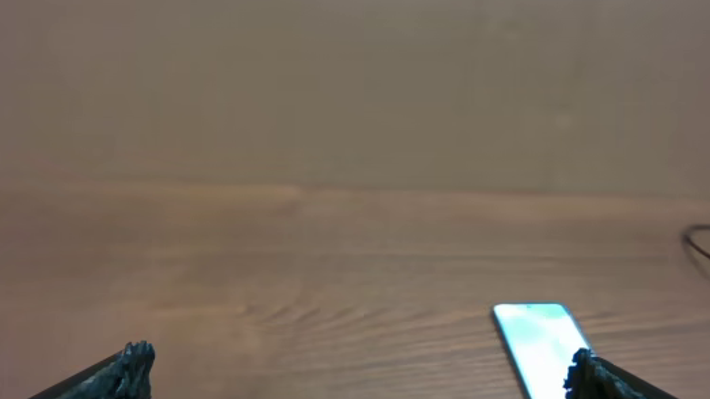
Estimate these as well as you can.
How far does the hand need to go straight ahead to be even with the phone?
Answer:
Looks like 9.7 inches.
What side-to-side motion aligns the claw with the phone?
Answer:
For the phone: 6.5 inches right.
